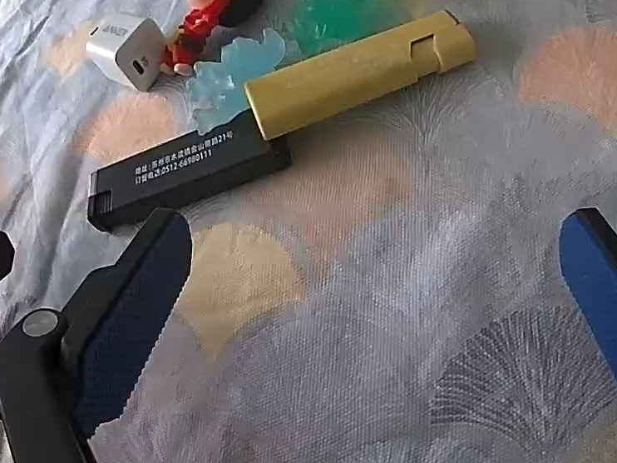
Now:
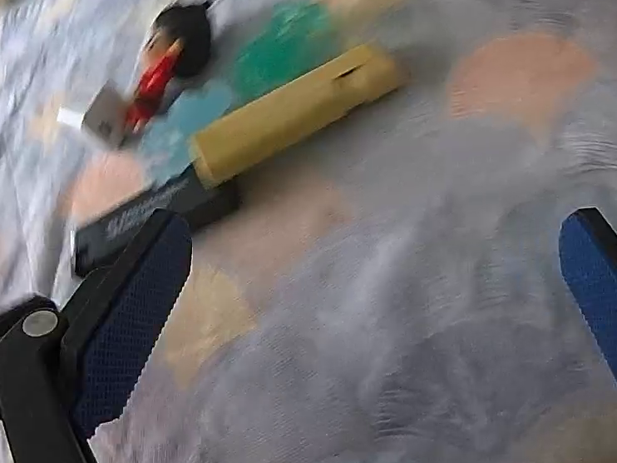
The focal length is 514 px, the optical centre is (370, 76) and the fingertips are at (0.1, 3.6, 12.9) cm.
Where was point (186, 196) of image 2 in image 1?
[231, 149]
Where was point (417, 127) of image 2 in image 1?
[488, 106]
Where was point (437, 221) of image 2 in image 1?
[508, 203]
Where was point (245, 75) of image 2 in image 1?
[306, 28]
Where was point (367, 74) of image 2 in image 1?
[440, 44]
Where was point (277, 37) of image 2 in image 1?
out of view
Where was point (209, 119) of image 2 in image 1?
[265, 68]
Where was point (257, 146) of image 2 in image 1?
[318, 104]
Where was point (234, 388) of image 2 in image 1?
[272, 363]
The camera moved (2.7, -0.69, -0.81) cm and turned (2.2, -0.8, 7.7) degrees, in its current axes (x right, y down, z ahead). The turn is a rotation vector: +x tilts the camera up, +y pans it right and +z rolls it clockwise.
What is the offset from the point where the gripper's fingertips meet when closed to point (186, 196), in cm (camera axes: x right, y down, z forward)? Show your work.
In image 1: (231, 149)
Lens distortion: too large to triangulate
Depth by eye ≈ 17.4 cm
Right of the camera ≈ -6.7 cm
Down from the camera ≈ 4.3 cm
Offset = (right, down, depth) - fingertips = (-6.7, 4.3, 17.4) - (0.1, 3.6, 12.9) = (-6.8, 0.7, 4.5) cm
Would closing now pinch that exact spot? no
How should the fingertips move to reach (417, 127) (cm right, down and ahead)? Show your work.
In image 1: (488, 106)
Lens distortion: small
Without the rotation = (488, 106) rotated by (-2.2, 0.8, -7.7) degrees = (500, 109)
Disparity in x = 500 - 417 = 83 px
Pixels from centre = 500 - 370 = 130 px
Depth = (focal length × move right - pixels from centre × move ahead) / disparity = (514 × 2.7 - 130 × (-0.81)) / 83 = (1387.8 - (-105.3)) / 83 = 1493.1 / 83 = 18.0 cm
Right of the camera = (x - centre x) × depth / focal length = (417 - 370) × 18.0 / 514 = 1.6 cm
Down from the camera = (y - centre y) × depth / focal length = (127 - 76) × 18.0 / 514 = 1.8 cm
Offset = (right, down, depth) - fingertips = (1.6, 1.8, 18.0) - (0.1, 3.6, 12.9) = (1.5, -1.8, 5.1) cm
Would closing now pinch that exact spot? no
